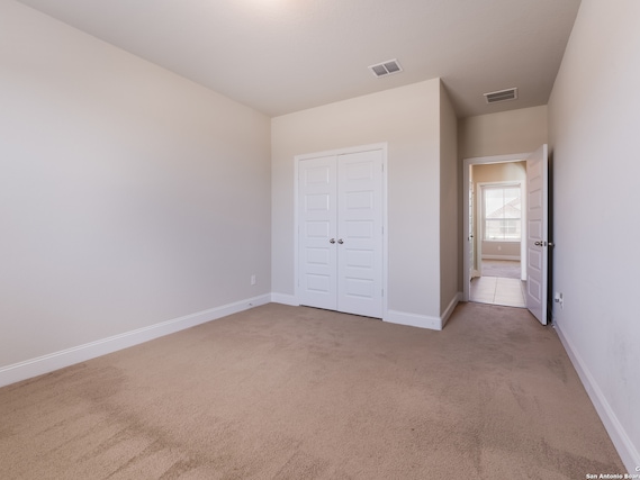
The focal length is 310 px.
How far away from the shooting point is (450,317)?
3890 millimetres

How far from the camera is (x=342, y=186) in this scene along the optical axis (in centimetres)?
411

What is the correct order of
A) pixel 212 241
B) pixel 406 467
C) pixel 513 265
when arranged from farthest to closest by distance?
pixel 513 265 > pixel 212 241 > pixel 406 467

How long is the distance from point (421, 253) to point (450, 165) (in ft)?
4.43

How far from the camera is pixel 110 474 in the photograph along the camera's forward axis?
55.4 inches

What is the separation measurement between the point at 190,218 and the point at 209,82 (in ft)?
5.26

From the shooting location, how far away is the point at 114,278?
2859 millimetres

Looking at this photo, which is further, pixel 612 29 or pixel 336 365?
pixel 336 365

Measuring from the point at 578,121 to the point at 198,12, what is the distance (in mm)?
3089

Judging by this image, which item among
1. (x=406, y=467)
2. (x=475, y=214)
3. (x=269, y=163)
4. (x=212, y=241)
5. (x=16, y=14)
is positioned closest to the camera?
(x=406, y=467)

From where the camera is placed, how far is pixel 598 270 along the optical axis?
1898 mm

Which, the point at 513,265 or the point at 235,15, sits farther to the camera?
the point at 513,265

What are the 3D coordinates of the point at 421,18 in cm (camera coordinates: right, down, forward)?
(81, -178, 245)

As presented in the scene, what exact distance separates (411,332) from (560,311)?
1.51 meters

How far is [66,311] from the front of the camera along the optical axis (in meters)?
2.56

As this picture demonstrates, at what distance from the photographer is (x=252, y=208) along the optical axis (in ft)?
14.4

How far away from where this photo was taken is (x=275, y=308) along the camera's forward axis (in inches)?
172

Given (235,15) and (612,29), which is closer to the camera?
(612,29)

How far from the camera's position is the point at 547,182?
3.43 metres

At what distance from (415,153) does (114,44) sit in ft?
10.4

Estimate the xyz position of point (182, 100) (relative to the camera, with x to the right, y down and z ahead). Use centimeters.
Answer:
(-153, -156, 344)

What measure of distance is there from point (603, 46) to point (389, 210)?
2263 mm

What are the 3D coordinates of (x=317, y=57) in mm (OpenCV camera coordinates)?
(-19, -1808, 3041)
